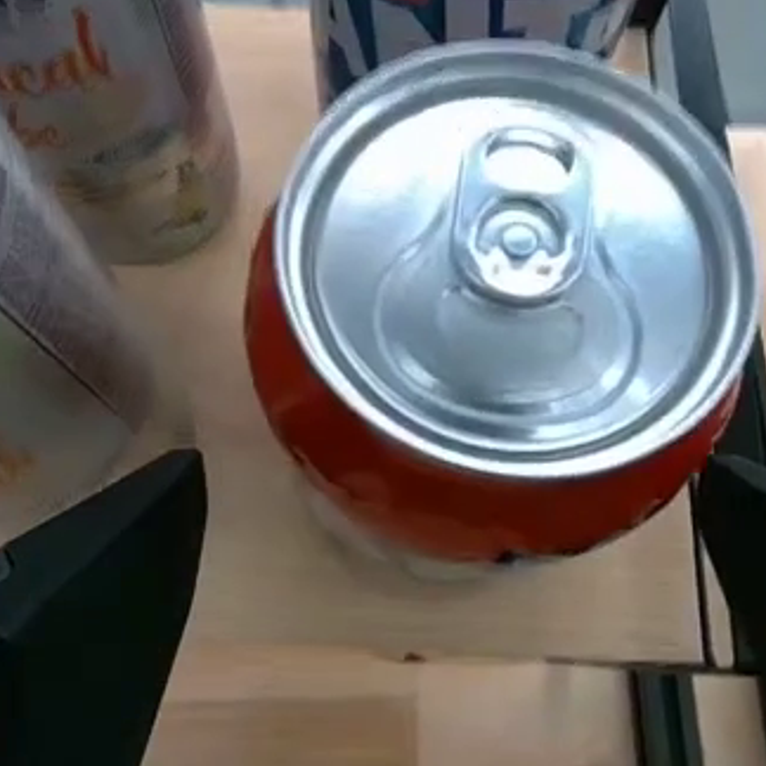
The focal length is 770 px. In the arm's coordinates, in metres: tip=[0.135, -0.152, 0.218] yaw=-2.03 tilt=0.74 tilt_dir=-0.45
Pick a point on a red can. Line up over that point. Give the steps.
Red can: at (509, 301)
Going straight down, the gripper lands at: (474, 481)
Offset right in the image ≈ 0.001 m
Offset up in the image ≈ 0.015 m
Image right, in the arm's axes = (cos(yaw), sin(yaw)) = (cos(-2.03), sin(-2.03)) = (-0.443, -0.896)
Image up, in the arm's axes = (-sin(yaw), cos(yaw)) = (0.896, -0.443)
Move = offset right × image right + offset up × image up = 0.001 × (-0.443, -0.896) + 0.015 × (0.896, -0.443) = (0.013, -0.008) m
Goal = tip + move = (0.135, -0.152) + (0.013, -0.008) = (0.148, -0.160) m
Length of the move = √(0.013² + (-0.008)²) = 0.015 m
Lined up before moving (within 0.02 m)? 0.015 < 0.02, so yes
